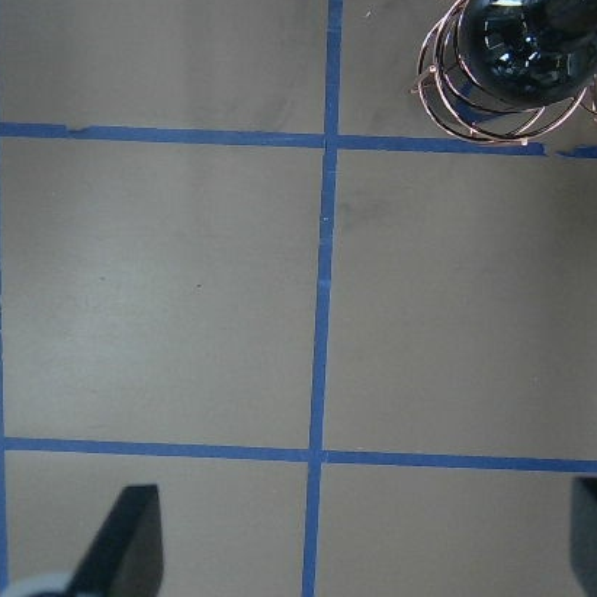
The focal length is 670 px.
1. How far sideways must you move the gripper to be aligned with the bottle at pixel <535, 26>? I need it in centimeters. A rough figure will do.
Right 9 centimeters.
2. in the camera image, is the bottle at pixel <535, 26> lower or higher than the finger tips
Higher.
